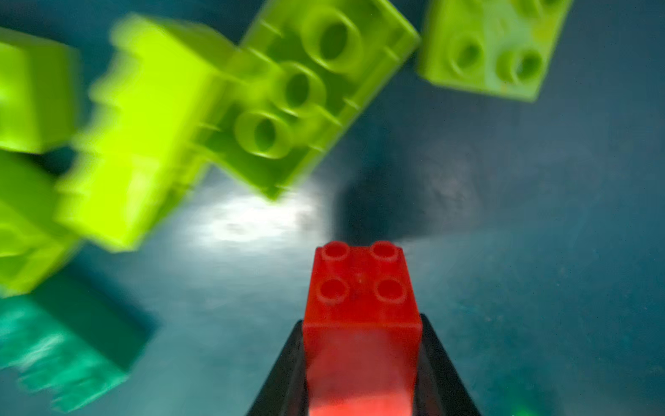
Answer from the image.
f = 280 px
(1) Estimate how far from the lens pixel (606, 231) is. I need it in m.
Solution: About 0.116 metres.
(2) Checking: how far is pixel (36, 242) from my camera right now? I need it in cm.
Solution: About 11.4 centimetres.
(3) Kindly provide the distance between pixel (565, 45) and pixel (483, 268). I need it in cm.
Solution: About 8.6 centimetres.
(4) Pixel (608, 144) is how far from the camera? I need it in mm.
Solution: About 101 millimetres.
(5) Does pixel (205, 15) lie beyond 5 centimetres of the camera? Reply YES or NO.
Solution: YES.
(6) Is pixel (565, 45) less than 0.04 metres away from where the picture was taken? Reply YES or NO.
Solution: NO.
